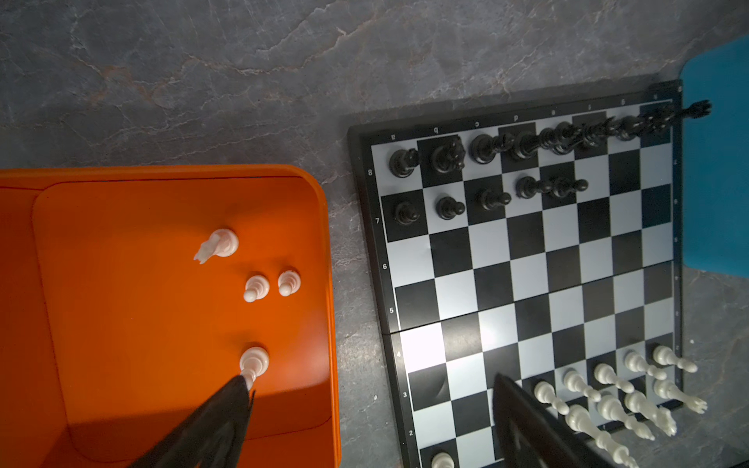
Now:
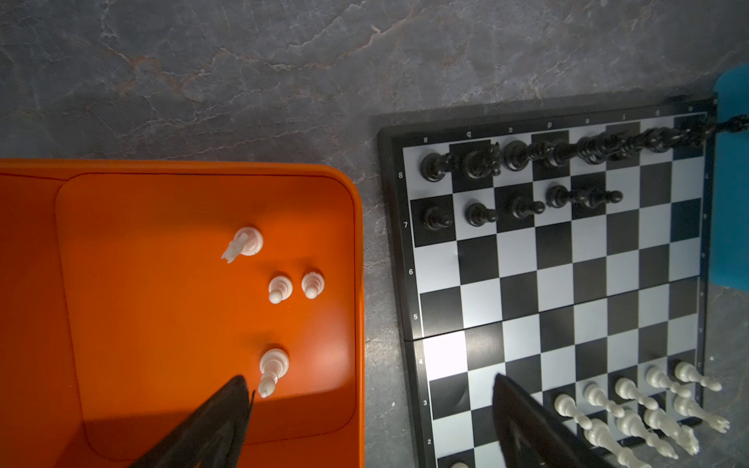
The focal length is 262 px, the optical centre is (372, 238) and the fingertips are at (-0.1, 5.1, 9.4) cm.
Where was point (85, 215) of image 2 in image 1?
[61, 223]
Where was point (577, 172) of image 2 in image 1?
[546, 163]
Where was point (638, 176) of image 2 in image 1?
[607, 164]
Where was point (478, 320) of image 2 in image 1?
[454, 312]
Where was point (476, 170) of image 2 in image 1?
[443, 165]
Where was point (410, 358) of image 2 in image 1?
[388, 352]
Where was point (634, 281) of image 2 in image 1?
[608, 267]
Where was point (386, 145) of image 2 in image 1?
[355, 144]
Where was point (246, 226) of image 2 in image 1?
[221, 228]
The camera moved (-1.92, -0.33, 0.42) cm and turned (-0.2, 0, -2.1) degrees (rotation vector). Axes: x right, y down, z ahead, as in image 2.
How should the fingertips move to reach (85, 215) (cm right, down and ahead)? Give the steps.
Same point in image 1: (61, 223)
Lens distortion: small
Without the rotation = (61, 223) rotated by (0.2, 0, 2.1) degrees = (62, 211)
Shift in x = 62 - 85 = -23 px
Pixels from centre = 62 - 372 = -310 px
Depth = (focal length × move right - pixels from centre × move ahead) / shift = (262 × (-1.92) - (-310) × 0.42) / (-23) = (-503.04 - (-130.2)) / (-23) = -372.84 / (-23) = 16.2 cm
Right of the camera = (x - centre x) × depth / focal length = (85 - 372) × 16.2 / 262 = -17.7 cm
Down from the camera = (y - centre y) × depth / focal length = (215 - 238) × 16.2 / 262 = -1.4 cm
From the fingertips = (right, down, depth) - fingertips = (-17.7, -1.4, 16.2) - (-0.1, 5.1, 9.4) = (-17.6, -6.5, 6.8) cm
Between the fingers? no
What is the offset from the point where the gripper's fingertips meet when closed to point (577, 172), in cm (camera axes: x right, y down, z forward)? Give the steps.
Same point in image 1: (546, 163)
Lens distortion: small
Without the rotation = (546, 163) rotated by (0.2, 0, 2.1) degrees = (549, 168)
Shift in x = 549 - 577 = -28 px
Pixels from centre = 549 - 372 = 177 px
Depth = (focal length × move right - pixels from centre × move ahead) / shift = (262 × (-1.92) - 177 × 0.42) / (-28) = (-503.04 - 74.34) / (-28) = -577.38 / (-28) = 20.6 cm
Right of the camera ≈ 16.2 cm
Down from the camera ≈ -4.8 cm
From the fingertips = (right, down, depth) - fingertips = (16.2, -4.8, 20.6) - (-0.1, 5.1, 9.4) = (16.3, -9.9, 11.2) cm
Between the fingers? no
